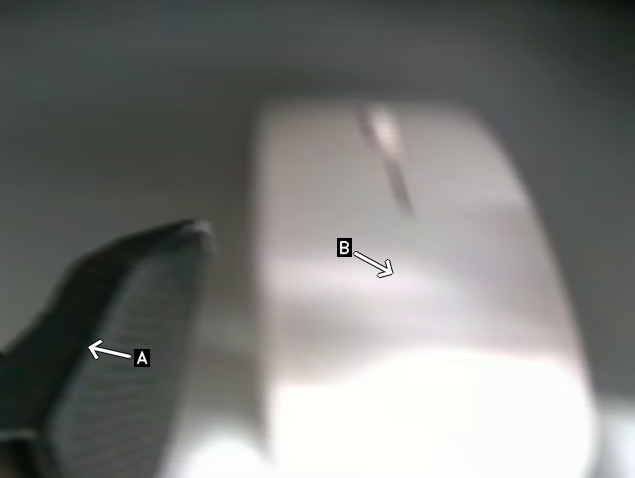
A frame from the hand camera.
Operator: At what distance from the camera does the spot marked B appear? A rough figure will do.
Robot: 11 centimetres
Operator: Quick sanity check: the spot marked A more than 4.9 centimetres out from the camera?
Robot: yes
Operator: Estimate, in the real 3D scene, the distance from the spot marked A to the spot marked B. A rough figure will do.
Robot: 6 centimetres
